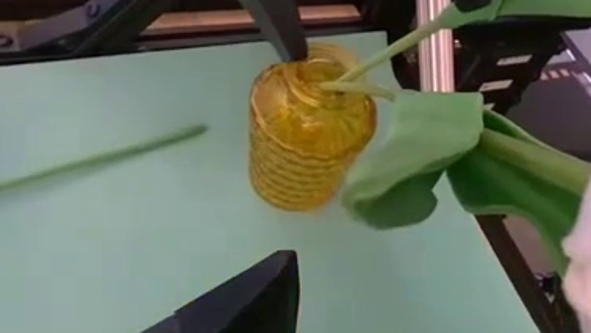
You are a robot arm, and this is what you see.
The spot at pixel <554, 49> or the spot at pixel <426, 329>, which one's closer?
the spot at pixel <426, 329>
The yellow vase located at <304, 135> or the spot at pixel <418, 250>, which one's closer?
the yellow vase located at <304, 135>
The spot at pixel <524, 85> or the spot at pixel <177, 194>, which one's closer?
the spot at pixel <177, 194>
Quick one: depth of the spot at pixel <300, 263>? Spell it out.
thirty-one centimetres
